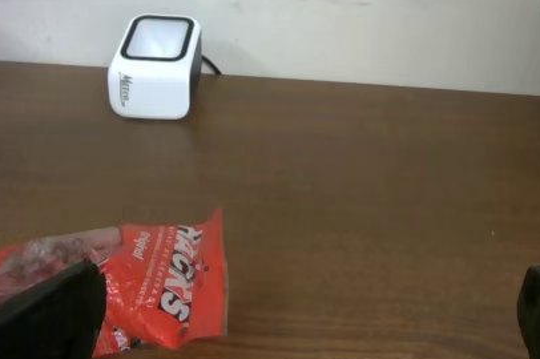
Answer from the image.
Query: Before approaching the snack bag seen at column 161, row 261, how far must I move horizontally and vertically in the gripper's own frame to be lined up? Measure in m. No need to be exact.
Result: The sideways and vertical offset from the gripper's axis to the snack bag seen at column 161, row 261 is 0.10 m to the left and 0.12 m down.
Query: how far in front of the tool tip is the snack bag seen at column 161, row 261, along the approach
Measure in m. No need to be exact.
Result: That'd be 0.14 m.
